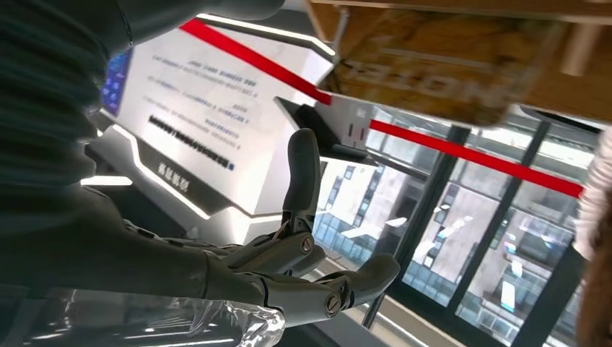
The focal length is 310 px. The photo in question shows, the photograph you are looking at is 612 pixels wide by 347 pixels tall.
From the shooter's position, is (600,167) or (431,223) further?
(431,223)

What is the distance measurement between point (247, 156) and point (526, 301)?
3193mm

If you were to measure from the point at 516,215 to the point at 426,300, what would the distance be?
1312 millimetres

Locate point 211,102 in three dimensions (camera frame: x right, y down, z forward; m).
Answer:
(-1.169, -0.936, 3.879)

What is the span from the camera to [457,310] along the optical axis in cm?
329.2

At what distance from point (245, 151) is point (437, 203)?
222.6 cm

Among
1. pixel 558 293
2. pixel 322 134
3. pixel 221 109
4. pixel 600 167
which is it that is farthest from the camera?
pixel 221 109

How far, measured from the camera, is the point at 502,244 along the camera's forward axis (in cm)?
311.5

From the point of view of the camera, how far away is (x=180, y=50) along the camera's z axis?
4273 millimetres

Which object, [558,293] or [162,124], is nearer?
[558,293]

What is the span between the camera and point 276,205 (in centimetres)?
363.9

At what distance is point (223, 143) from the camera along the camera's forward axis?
12.279ft

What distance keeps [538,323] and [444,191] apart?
1.482 meters

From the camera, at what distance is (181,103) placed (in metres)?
4.208

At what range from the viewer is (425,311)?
3.448 metres

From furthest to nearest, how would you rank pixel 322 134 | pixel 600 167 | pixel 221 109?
pixel 221 109, pixel 322 134, pixel 600 167

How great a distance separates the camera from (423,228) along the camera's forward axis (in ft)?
11.469

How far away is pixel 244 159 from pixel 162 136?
1640 mm

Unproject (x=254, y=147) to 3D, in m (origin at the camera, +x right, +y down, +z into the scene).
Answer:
(-0.569, -0.328, 3.479)

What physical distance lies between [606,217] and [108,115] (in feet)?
19.974

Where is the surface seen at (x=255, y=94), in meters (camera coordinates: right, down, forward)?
(-0.566, -0.934, 3.503)

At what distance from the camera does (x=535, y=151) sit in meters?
3.050
